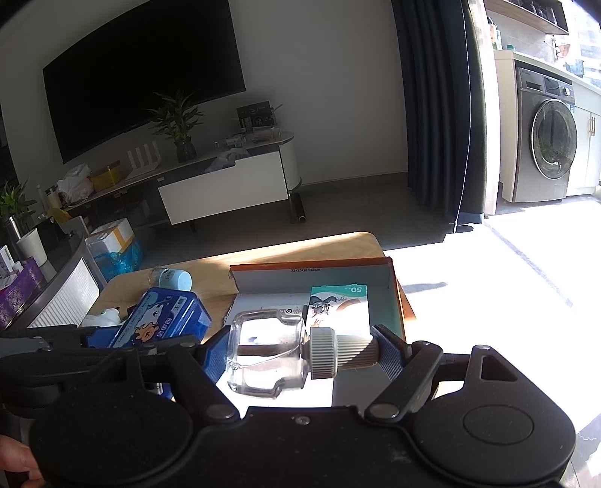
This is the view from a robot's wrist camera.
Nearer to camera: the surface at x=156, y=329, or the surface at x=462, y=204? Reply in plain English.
the surface at x=156, y=329
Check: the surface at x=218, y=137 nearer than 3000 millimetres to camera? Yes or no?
yes
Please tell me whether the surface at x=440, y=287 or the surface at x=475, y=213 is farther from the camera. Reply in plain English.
That's the surface at x=475, y=213.
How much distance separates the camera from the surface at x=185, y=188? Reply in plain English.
1130 millimetres.
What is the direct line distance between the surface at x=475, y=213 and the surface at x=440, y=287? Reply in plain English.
I'd say 474 millimetres.
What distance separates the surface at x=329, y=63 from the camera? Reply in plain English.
About 1193 millimetres.
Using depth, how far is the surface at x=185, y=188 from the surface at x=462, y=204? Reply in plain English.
About 1208 millimetres.
